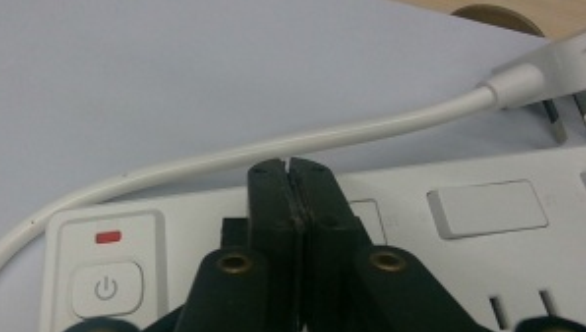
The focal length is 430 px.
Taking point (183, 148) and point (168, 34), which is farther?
point (168, 34)

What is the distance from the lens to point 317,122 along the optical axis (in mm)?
161

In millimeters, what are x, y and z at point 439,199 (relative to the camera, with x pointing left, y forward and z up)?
(-39, 120, -9)

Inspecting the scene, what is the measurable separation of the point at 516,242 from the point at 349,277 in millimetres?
67

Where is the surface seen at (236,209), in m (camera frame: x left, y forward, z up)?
(0.015, 0.113, -0.012)

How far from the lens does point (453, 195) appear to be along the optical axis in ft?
0.40

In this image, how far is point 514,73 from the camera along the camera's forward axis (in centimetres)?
14.3

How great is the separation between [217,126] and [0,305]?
9.2 cm

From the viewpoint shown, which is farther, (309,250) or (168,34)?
(168,34)

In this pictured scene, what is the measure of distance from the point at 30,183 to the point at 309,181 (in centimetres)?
11.0

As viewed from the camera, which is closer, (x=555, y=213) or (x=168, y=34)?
(x=555, y=213)

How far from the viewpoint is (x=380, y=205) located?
120mm

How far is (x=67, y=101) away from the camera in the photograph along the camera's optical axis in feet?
0.52

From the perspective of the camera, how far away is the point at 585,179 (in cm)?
12.6

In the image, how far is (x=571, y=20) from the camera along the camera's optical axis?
0.22m

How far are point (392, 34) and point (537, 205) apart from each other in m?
0.09

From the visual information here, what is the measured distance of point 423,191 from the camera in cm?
12.2

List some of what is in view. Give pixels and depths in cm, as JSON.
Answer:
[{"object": "white plug", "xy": [581, 57], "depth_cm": 13.4}, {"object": "power button", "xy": [107, 287], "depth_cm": 10.4}]
